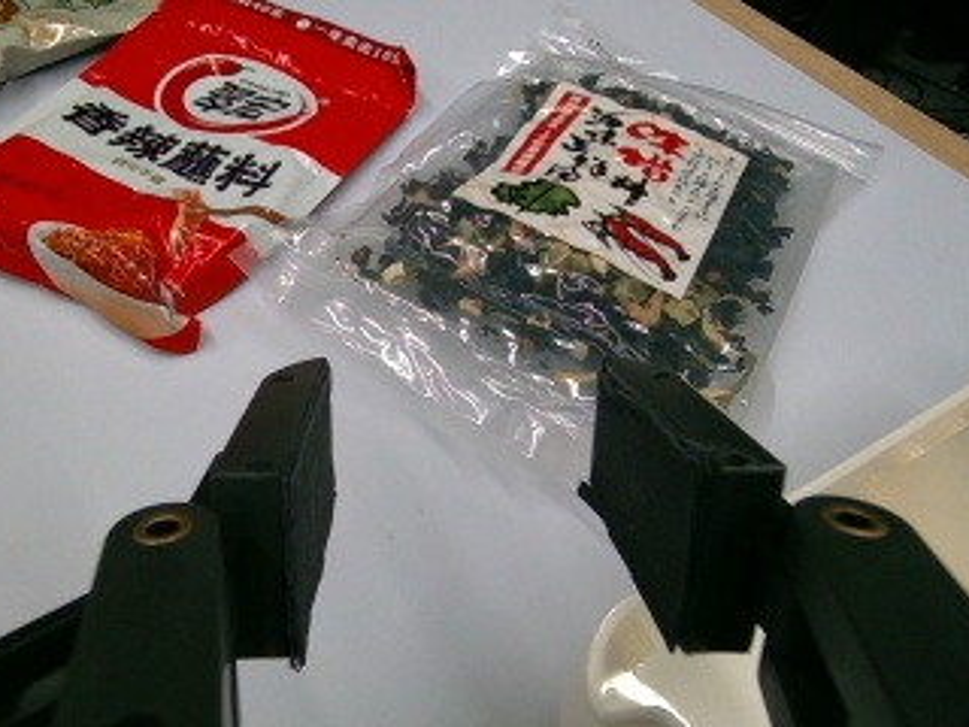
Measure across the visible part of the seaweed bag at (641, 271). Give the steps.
Actual size ≈ 17.6 cm
Endpoints: (407, 151), (774, 339)
Size in the image = √((774 - 407)² + (339 - 151)²) = 412 px
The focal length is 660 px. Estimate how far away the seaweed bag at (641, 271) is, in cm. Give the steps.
Distance from the camera = focal length × actual size / size in the image = 660 × 17.6 / 412 = 28.2 cm
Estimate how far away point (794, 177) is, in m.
0.311
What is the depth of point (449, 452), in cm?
23.0
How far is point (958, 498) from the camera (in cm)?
19.0
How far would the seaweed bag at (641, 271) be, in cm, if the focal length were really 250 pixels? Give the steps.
Distance from the camera = focal length × actual size / size in the image = 250 × 17.6 / 412 = 10.7 cm
